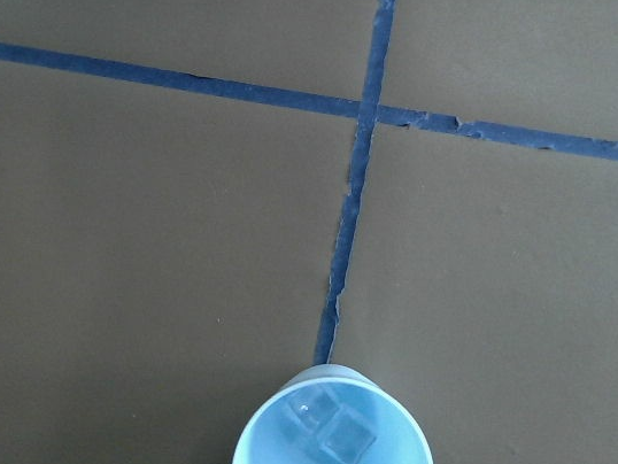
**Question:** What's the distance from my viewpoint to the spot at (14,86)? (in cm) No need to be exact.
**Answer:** 30

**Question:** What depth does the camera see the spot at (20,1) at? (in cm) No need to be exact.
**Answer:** 30

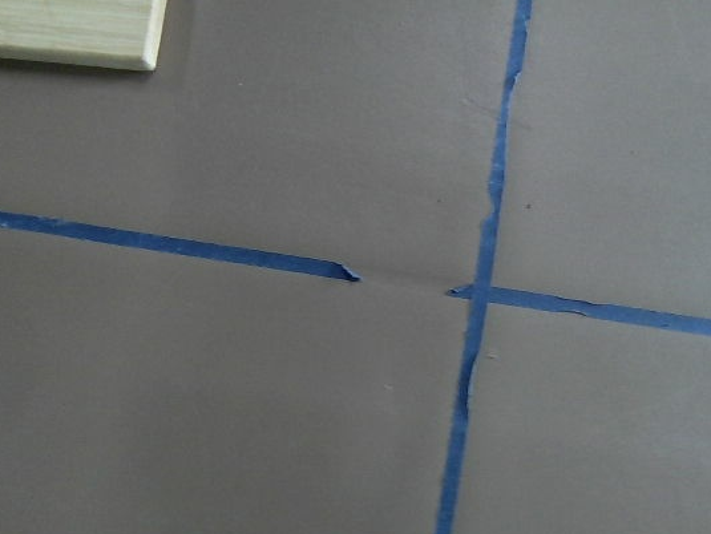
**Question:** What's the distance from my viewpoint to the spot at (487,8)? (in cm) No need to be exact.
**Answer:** 39

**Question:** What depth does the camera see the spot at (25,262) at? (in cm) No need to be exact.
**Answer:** 38

